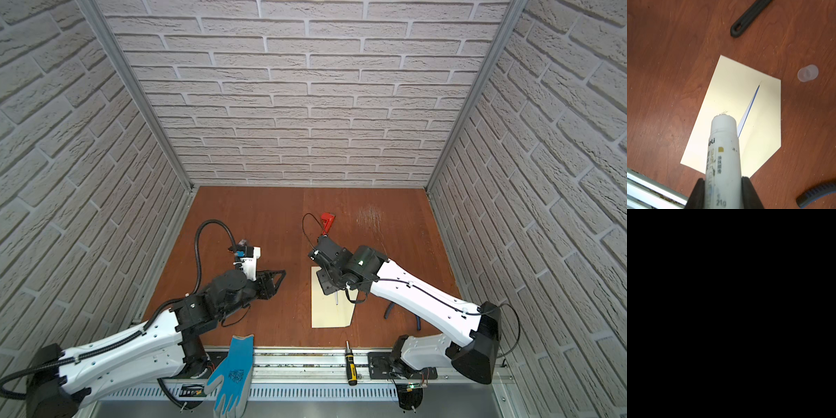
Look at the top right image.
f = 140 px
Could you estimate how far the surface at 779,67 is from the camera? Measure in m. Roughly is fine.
0.28 m

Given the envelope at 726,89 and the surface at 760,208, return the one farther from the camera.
The envelope at 726,89

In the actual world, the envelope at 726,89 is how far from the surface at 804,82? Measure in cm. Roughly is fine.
16 cm

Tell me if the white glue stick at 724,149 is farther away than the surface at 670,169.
No

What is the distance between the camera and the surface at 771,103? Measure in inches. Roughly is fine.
11 in

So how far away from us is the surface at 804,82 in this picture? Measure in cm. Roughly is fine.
28 cm

